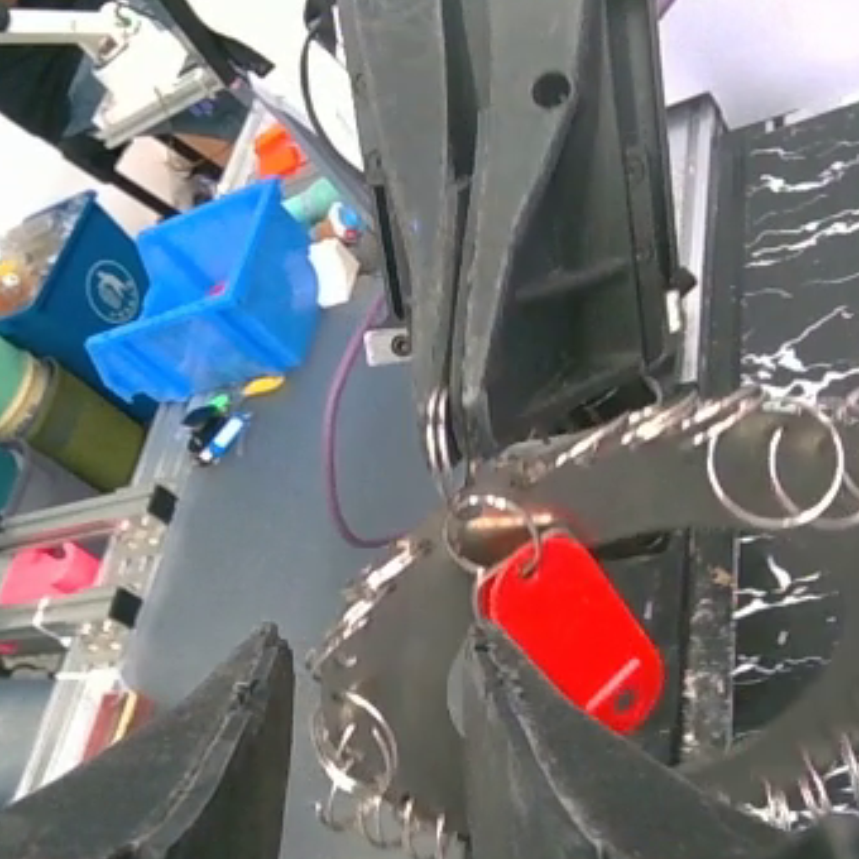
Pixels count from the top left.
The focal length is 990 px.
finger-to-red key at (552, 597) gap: 4 cm.
